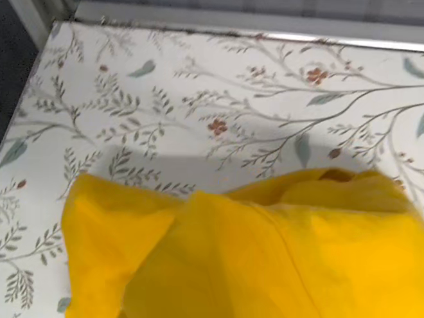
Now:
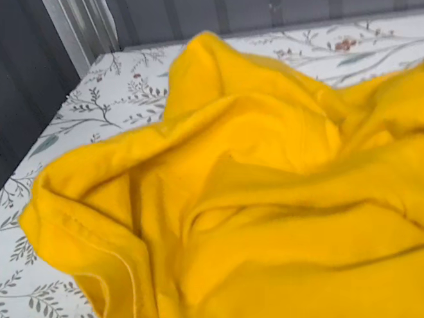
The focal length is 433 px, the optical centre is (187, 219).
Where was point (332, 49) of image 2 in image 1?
[304, 78]
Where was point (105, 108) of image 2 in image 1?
[73, 112]
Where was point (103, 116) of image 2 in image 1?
[72, 123]
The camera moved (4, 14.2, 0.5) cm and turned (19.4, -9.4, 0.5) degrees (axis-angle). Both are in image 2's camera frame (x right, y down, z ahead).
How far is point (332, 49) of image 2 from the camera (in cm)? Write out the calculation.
Same point in image 1: (304, 78)
Lens distortion: small, but non-square pixels can throw off triangulation
Depth by eye ≈ 35.3 cm
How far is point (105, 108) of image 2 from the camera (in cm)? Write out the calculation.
Same point in image 1: (73, 112)
Lens distortion: small, but non-square pixels can throw off triangulation
Depth by eye ≈ 40.0 cm
